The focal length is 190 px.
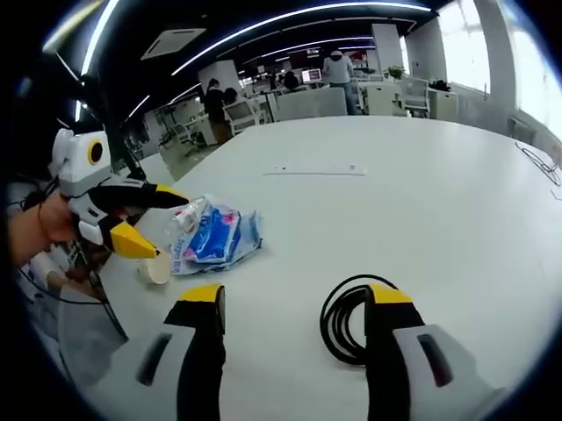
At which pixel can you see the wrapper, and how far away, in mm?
[215,239], 328 mm

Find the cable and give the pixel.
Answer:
(344,320)

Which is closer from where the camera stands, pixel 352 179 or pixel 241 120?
pixel 352 179

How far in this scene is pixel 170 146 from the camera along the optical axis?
161.04 inches

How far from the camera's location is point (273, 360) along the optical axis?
16.9cm

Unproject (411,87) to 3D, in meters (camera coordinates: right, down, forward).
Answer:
(1.888, -1.834, 1.980)

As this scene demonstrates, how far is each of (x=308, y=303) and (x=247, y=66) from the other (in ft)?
12.538

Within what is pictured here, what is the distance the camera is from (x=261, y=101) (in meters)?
3.366

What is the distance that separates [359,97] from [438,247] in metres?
2.949

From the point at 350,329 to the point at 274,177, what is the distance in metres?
0.418

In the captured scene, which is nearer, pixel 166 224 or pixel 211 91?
pixel 166 224

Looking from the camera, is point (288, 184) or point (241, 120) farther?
point (241, 120)

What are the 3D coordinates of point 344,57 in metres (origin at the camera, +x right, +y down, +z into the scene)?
(0.741, -2.010, 1.845)

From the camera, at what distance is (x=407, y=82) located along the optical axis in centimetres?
198.3

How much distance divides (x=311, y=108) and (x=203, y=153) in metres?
3.371

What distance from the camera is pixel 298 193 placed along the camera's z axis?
0.427 metres

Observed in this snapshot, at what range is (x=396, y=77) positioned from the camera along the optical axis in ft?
7.178

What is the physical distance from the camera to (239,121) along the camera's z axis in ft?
8.497

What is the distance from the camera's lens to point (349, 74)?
6.659 ft
